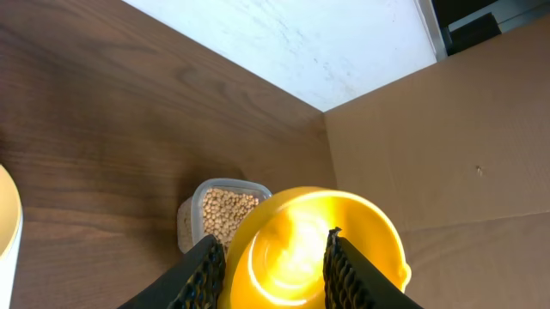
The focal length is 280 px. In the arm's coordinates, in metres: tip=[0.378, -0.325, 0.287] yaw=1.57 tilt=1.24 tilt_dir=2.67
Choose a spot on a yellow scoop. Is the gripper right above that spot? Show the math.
Yellow scoop: pixel (273, 270)
Going straight down, the gripper lands at: (244, 258)
Error right in the picture ≈ 0.015 m
Error up in the picture ≈ -0.003 m
Picture right, in the arm's axes = (cos(yaw), sin(yaw)) = (cos(1.57), sin(1.57)) = (0.001, 1.000)
Picture up, in the arm's axes = (-sin(yaw), cos(yaw)) = (-1.000, 0.001)
Move = error right × picture right + error up × picture up = 0.015 × (0.001, 1.000) + (-0.003) × (-1.000, 0.001) = (0.003, 0.015) m
Target = tip + move = (0.378, -0.325) + (0.003, 0.015) = (0.381, -0.310) m
Distance to move = √(0.003² + 0.015²) = 0.015 m
Lined up (within 0.02 m)? 0.015 < 0.02, so yes
